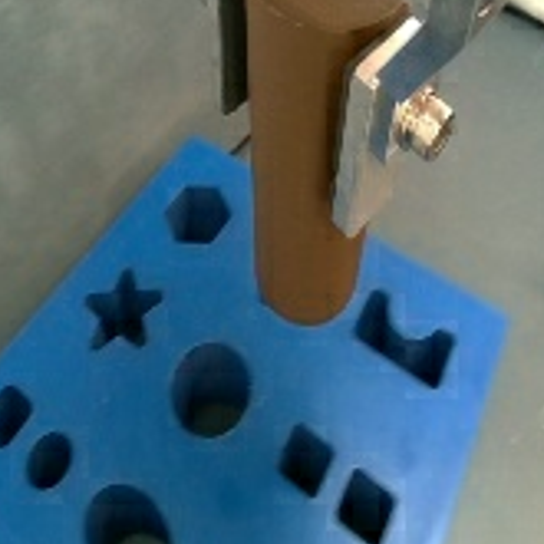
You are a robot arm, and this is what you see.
[request] am i right that the point at 410,248 is further from camera than the point at 222,239
(yes/no)
[reply] yes
[request] Identify the one closer to the camera: the point at 285,1 or the point at 275,341. Use a full sentence.
[reply] Comparing the point at 285,1 and the point at 275,341, the smaller distance from the camera belongs to the point at 285,1.
[request] the camera and the point at 159,272 more than 59 cm apart? (yes/no)
[reply] no
[request] From the camera, how far is the point at 413,390? In centimeters, please. Use a full sentence.
[reply] In this image, the depth of the point at 413,390 is roughly 27.1 cm.
[request] Between the point at 410,248 and the point at 301,173, how far is it? In centimeters, please. Use a full sentence.
[reply] The Euclidean distance from the point at 301,173 to the point at 410,248 measures 25.8 cm.
[request] Compute the depth of the point at 301,173 in camera coordinates. In centimeters, please. Use a full sentence.
[reply] The range from the camera to the point at 301,173 is 14.5 cm.
[request] What distance separates the point at 413,390 from the point at 275,341? In centimeters, please. Use a full sentence.
[reply] The point at 275,341 lies at a distance from the point at 413,390 of about 7.5 cm.
